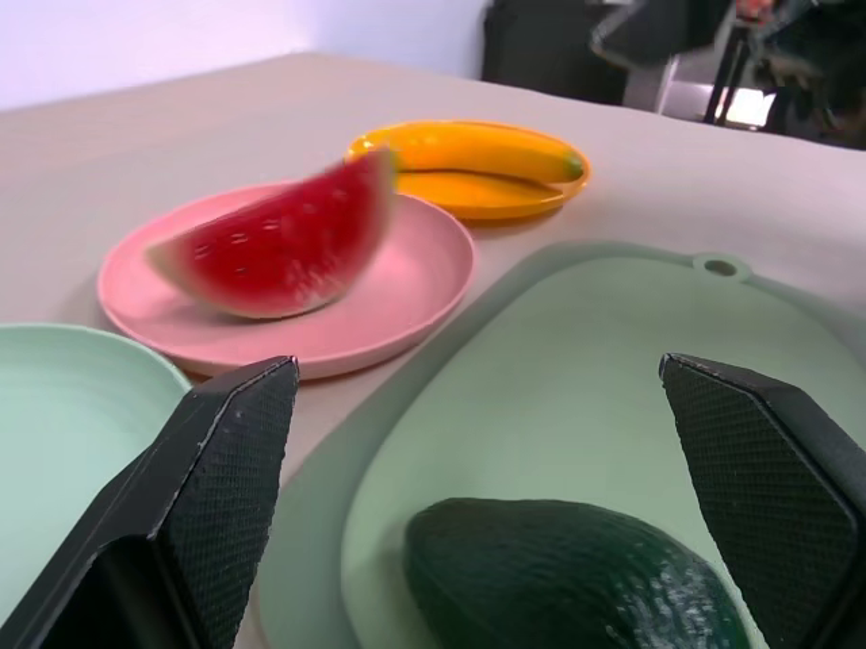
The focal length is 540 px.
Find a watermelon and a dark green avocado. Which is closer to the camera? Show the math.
Watermelon: at (284, 256), depth ~ 25.7 cm
Dark green avocado: at (533, 588), depth ~ 10.6 cm
Comparison: 10.6 < 25.7
Closer to the camera: dark green avocado
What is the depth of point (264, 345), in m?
0.26
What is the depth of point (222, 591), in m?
0.07
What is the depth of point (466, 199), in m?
0.42
